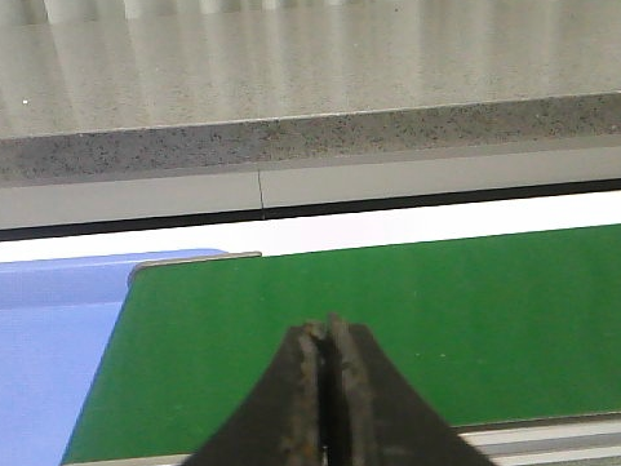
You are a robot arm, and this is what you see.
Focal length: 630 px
the spot at pixel (542, 350) z distance from camera (cm): 28.6
farther-by the spot at pixel (247, 198) vs the spot at pixel (433, 356) (cm): 29.0
sensor-to-spot at pixel (69, 400) distance (cm): 37.7
the spot at pixel (511, 359) camera distance (cm): 28.3
depth at the spot at pixel (127, 396) (cm): 28.4
